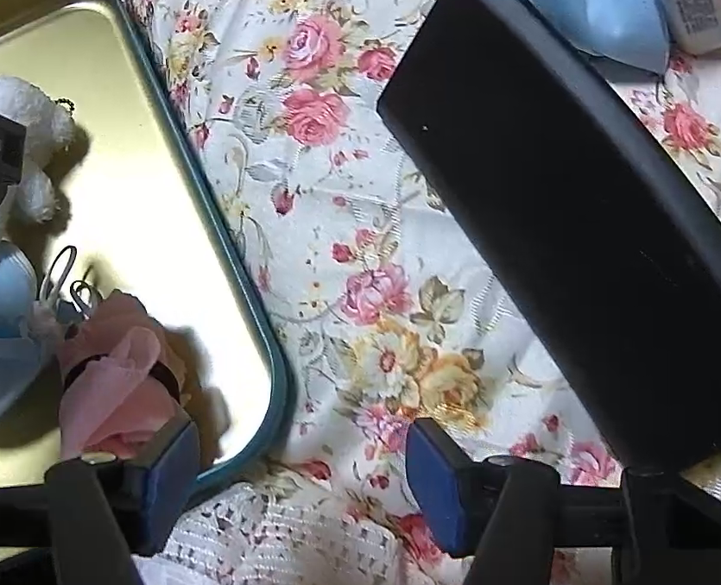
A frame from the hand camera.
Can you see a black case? Yes
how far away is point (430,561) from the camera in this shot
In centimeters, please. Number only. 21.4
